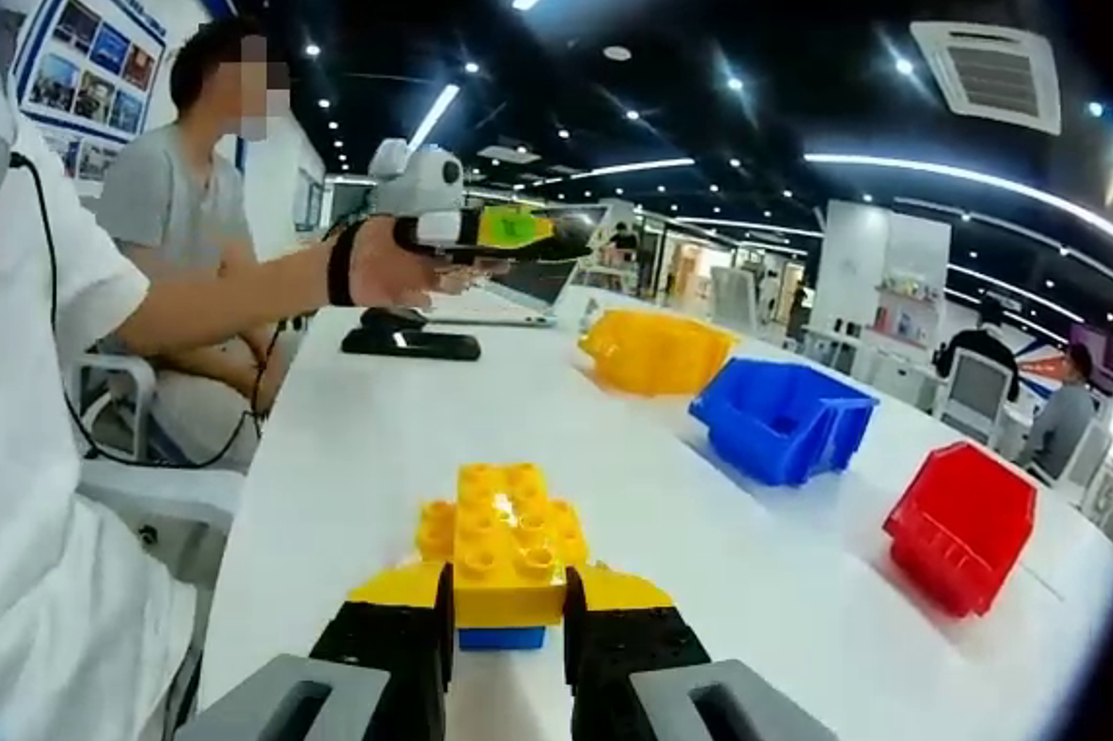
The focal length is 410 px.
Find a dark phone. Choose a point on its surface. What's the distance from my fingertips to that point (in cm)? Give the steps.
Where the fingertips would meet: pixel (542, 540), depth ≈ 12.8 cm
Dark phone: pixel (372, 341), depth ≈ 47.8 cm
Ahead = object depth - fingertip depth = 47.8 - 12.8 = 35.0 cm
Right of the fingertips ≈ -17.6 cm
Down from the fingertips ≈ -9.5 cm
Total distance = sqrt(ahead^2 + right^2 + down^2) = sqrt(35.0^2 + (-17.6)^2 + (-9.5)^2) = 40.3 cm
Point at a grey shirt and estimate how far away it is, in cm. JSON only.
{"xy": [191, 218], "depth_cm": 54.7}
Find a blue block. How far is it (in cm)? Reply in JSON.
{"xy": [475, 640], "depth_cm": 13.0}
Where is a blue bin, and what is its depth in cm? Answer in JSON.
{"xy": [783, 423], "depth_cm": 36.1}
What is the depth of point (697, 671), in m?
0.050
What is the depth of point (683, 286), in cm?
475.8
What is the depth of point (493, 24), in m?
2.356
